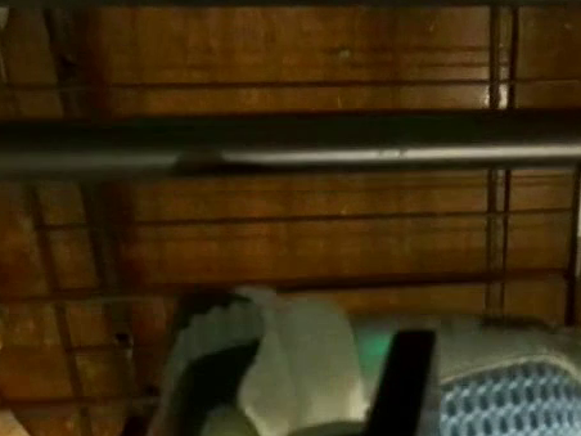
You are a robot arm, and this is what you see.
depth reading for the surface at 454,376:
18.3 centimetres
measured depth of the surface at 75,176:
21.9 centimetres
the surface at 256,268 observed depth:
59.3 centimetres
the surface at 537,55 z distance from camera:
51.8 centimetres
